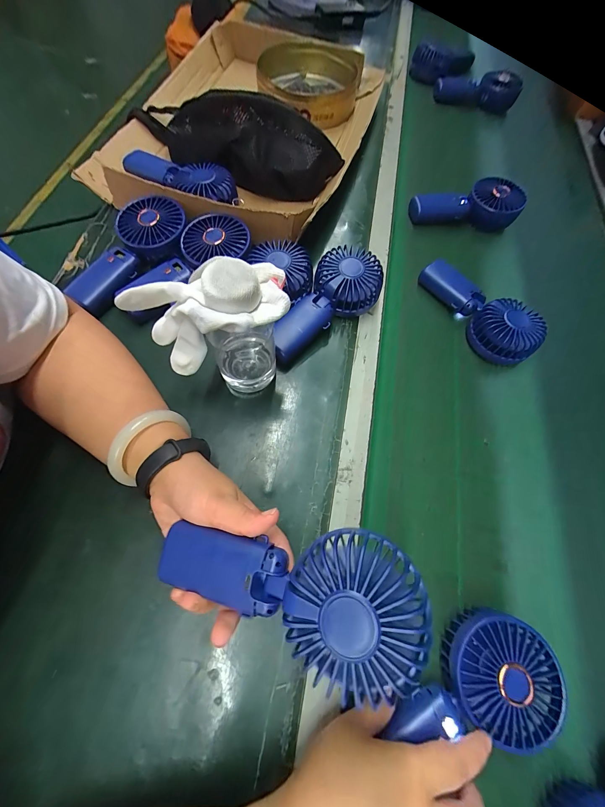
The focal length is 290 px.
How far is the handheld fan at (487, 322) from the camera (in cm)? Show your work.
Edges: (418, 277), (542, 344)
Real span ≈ 20.4 cm
Span in the image = √((542 − 418)² + (344 − 277)²) = 141 px
Depth = focal length × real span / span in the image = 290 × 20.4 / 141 = 42.0 cm
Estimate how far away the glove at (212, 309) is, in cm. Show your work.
Edges: (152, 340), (271, 263)
Real span ≈ 12.6 cm
Span in the image = √((271 − 152)² + (340 − 263)²) = 142 px
Depth = focal length × real span / span in the image = 290 × 12.6 / 142 = 25.7 cm
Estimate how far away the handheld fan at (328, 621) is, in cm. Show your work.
Edges: (170, 527), (415, 688)
Real span ≈ 19.4 cm
Span in the image = √((415 − 170)² + (688 − 527)²) = 293 px
Depth = focal length × real span / span in the image = 290 × 19.4 / 293 = 19.2 cm
